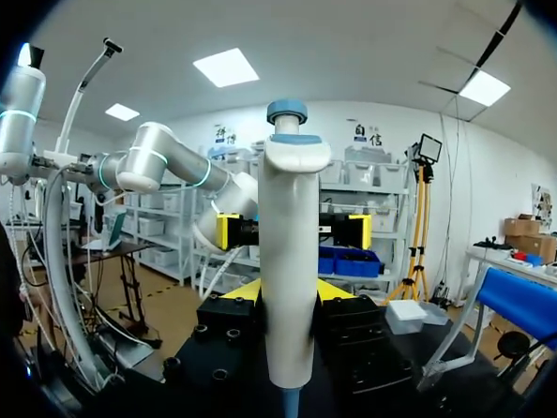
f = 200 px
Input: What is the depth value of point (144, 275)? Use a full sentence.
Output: The distance from the camera to point (144, 275) is 2.3 m.
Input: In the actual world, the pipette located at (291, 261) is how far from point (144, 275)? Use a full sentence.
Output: The vector from the pipette located at (291, 261) to point (144, 275) has a length of 3.1 m.
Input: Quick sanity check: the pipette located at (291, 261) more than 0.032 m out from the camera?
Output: yes
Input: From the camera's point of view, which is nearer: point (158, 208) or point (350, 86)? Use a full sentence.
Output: In the depth comparison of point (158, 208) and point (350, 86), the closer one is point (350, 86).
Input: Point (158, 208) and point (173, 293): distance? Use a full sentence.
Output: Going straight from point (158, 208) to point (173, 293) covers 1.4 m.
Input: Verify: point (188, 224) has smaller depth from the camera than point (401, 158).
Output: no
